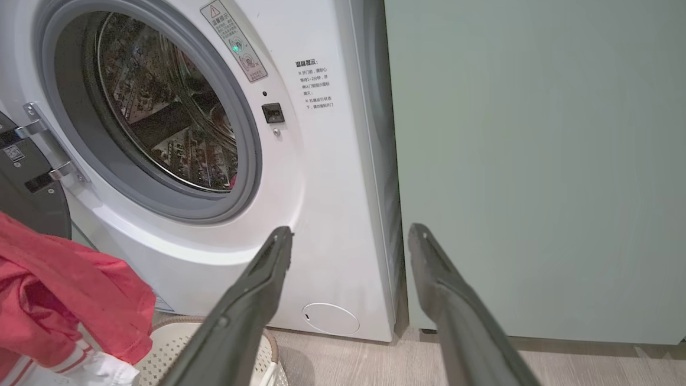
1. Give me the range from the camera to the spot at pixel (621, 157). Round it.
~26 centimetres.
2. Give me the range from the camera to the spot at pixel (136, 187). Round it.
~47 centimetres.
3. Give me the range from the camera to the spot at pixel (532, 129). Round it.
~26 centimetres.
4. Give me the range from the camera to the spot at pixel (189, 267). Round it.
~54 centimetres.
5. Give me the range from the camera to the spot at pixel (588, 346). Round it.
~50 centimetres.
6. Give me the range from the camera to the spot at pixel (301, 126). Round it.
~31 centimetres.
